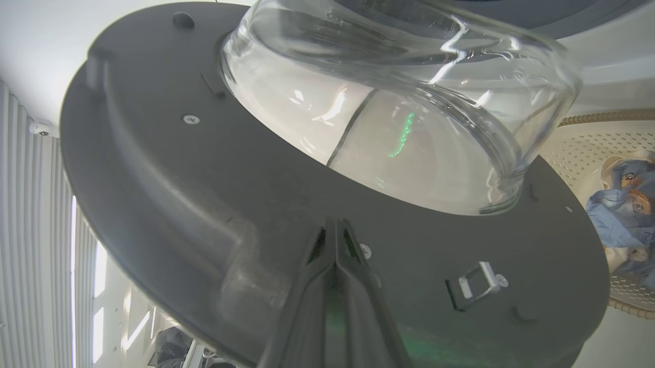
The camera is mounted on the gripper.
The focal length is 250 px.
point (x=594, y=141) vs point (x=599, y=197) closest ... point (x=599, y=197)
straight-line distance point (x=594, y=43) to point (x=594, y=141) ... 24.1 centimeters
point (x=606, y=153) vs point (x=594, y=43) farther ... point (x=606, y=153)
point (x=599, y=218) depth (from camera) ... 32.2 centimeters
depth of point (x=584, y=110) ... 34.7 centimeters
